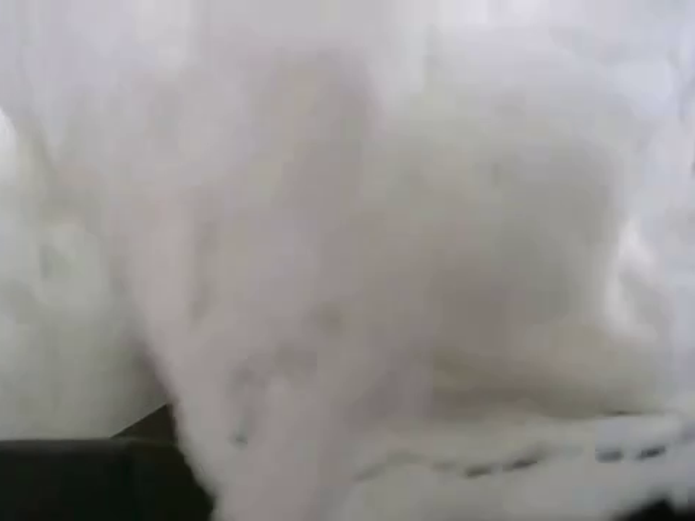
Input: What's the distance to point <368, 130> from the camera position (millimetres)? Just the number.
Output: 132
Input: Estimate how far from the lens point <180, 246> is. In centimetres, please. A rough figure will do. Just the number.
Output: 11
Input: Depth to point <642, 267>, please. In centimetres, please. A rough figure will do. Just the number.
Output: 16
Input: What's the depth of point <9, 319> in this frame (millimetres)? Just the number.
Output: 91
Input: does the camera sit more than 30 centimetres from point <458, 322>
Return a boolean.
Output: False
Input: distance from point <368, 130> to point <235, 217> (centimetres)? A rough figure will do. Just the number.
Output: 5
